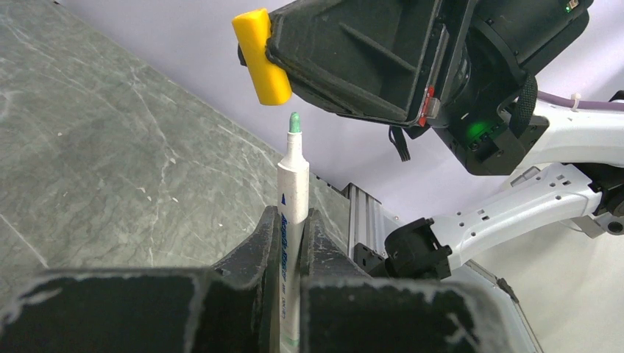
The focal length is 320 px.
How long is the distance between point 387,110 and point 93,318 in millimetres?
132

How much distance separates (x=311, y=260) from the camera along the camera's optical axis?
86 mm

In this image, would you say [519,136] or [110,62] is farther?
[110,62]

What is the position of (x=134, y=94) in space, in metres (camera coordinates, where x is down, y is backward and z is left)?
(-0.137, -0.515, 0.289)

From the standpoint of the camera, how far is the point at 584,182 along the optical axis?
379 millimetres

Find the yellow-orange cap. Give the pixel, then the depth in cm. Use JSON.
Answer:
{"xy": [261, 57], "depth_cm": 10.3}

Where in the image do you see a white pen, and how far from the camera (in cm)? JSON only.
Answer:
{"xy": [292, 193], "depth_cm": 12.1}

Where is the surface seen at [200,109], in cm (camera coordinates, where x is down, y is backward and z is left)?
(-13.1, -59.9, 20.9)

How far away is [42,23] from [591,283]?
150.5cm

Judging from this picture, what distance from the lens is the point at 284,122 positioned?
68.3cm

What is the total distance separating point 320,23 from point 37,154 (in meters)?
0.385

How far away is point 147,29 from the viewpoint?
2.050 feet

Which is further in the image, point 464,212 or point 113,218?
point 464,212

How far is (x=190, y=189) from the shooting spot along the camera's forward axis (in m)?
0.443

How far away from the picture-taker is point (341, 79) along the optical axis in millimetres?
127

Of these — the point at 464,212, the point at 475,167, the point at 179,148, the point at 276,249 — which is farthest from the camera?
the point at 179,148

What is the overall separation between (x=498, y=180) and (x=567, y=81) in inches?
8.81

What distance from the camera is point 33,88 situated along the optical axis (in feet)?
1.329

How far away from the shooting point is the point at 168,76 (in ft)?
2.186
